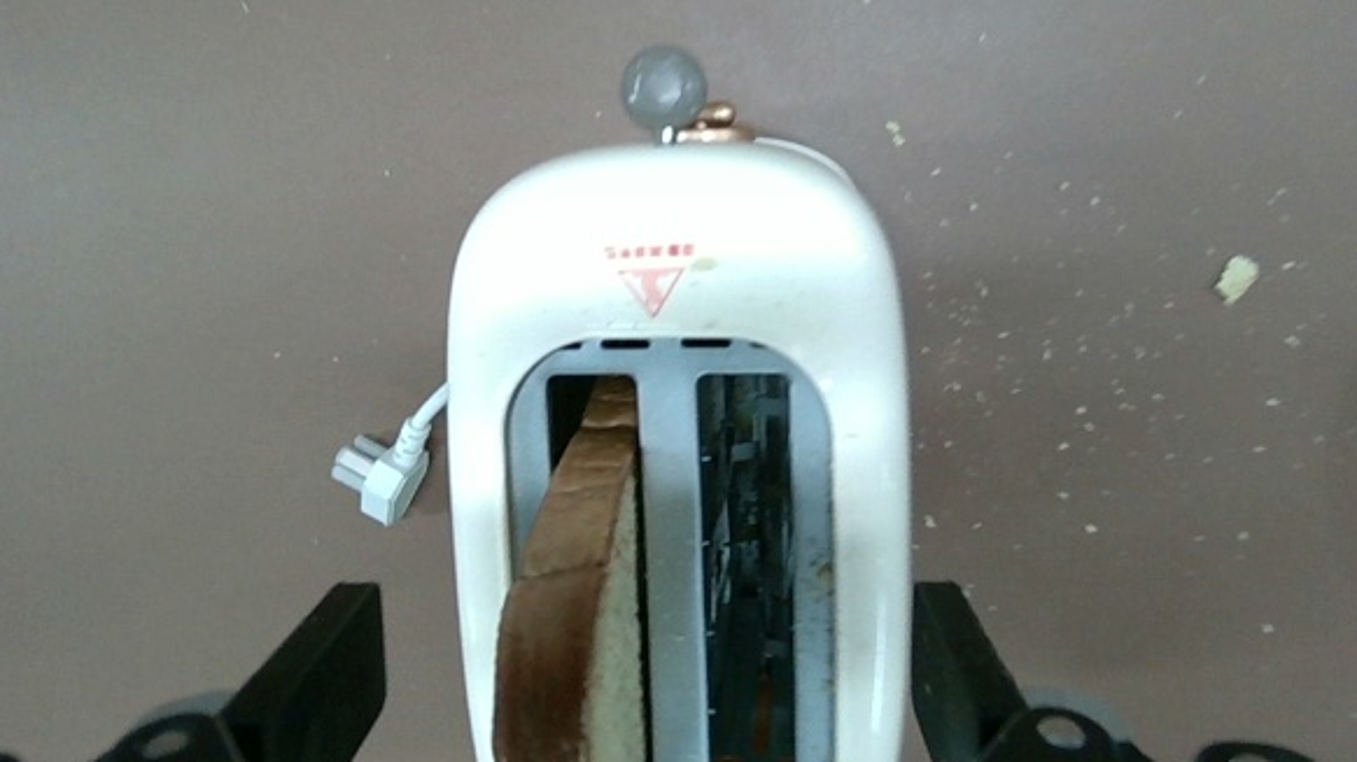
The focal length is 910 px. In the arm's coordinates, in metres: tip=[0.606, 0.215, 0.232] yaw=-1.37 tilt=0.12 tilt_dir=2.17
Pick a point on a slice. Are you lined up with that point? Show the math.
Slice: pixel (574, 628)
Where the gripper would land: (704, 445)
Offset right in the picture: about -0.020 m
Offset up in the picture: about -0.017 m
Picture right, in the arm's axes = (cos(yaw), sin(yaw)) = (cos(-1.37), sin(-1.37)) = (0.199, -0.980)
Picture up, in the arm's axes = (-sin(yaw), cos(yaw)) = (0.980, 0.199)
Move = offset right * picture right + offset up * picture up = -0.020 * (0.199, -0.980) + (-0.017) * (0.980, 0.199) = (-0.021, 0.016) m
New position = tip + move = (0.606, 0.215) + (-0.021, 0.016) = (0.585, 0.231) m
Distance to move = sqrt((-0.021)^2 + 0.016^2) = 0.026 m
Lined up (within 0.02 m)? 0.026 >= 0.02, so no
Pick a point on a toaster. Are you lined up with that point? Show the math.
Toaster: pixel (679, 252)
Where the gripper would land: (704, 445)
Offset right in the picture: about -0.004 m
Offset up in the picture: about 0.054 m
Picture right, in the arm's axes = (cos(yaw), sin(yaw)) = (cos(-1.37), sin(-1.37)) = (0.199, -0.980)
Picture up, in the arm's axes = (-sin(yaw), cos(yaw)) = (0.980, 0.199)
Move = offset right * picture right + offset up * picture up = -0.004 * (0.199, -0.980) + 0.054 * (0.980, 0.199) = (0.052, 0.015) m
New position = tip + move = (0.606, 0.215) + (0.052, 0.015) = (0.658, 0.230) m
Distance to move = sqrt(0.052^2 + 0.015^2) = 0.054 m
Lined up (within 0.02 m)? 0.054 >= 0.02, so no
